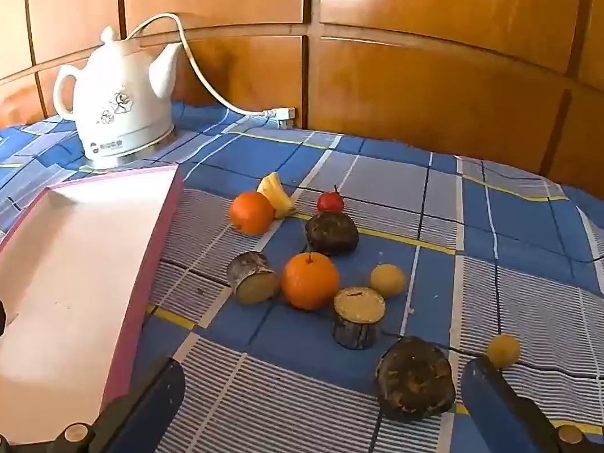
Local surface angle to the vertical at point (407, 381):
75 deg
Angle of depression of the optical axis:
37 deg
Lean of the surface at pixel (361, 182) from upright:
90 deg
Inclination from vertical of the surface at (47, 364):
89 deg
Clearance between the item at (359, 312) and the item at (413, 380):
2.0 cm
